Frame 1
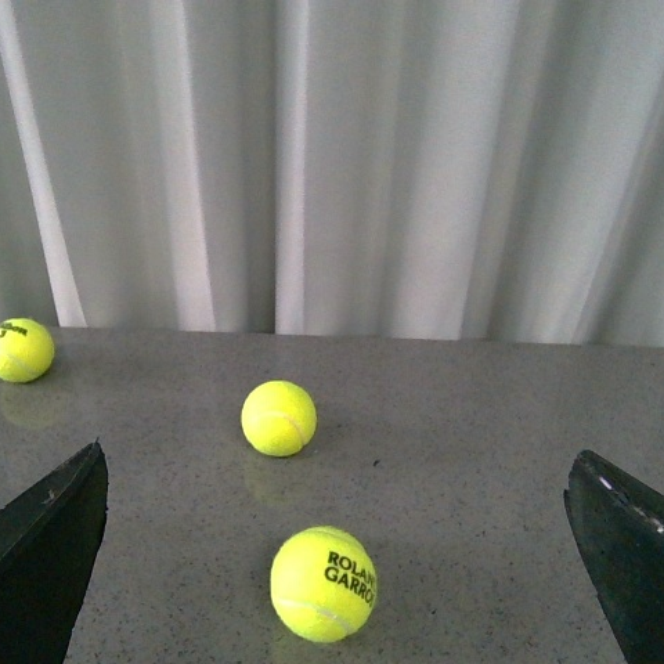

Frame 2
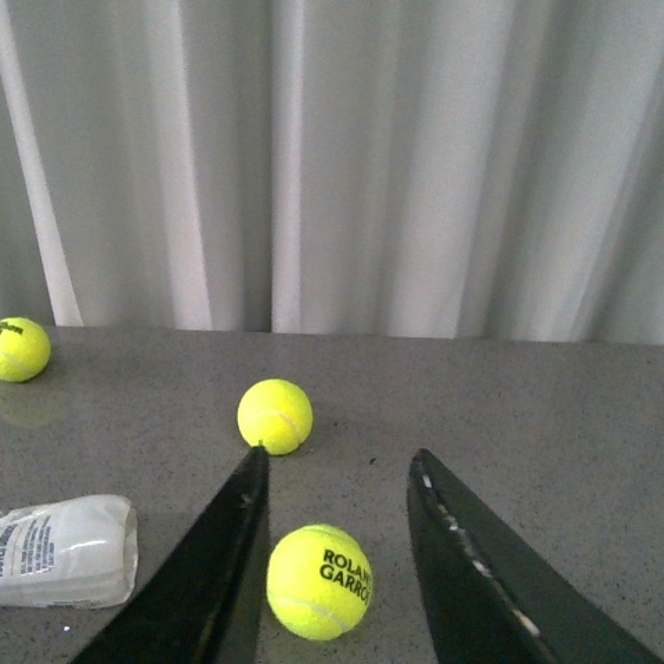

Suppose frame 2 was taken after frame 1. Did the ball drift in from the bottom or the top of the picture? the bottom
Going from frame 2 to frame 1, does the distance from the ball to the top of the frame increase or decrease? increase
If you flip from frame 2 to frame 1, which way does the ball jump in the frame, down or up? down
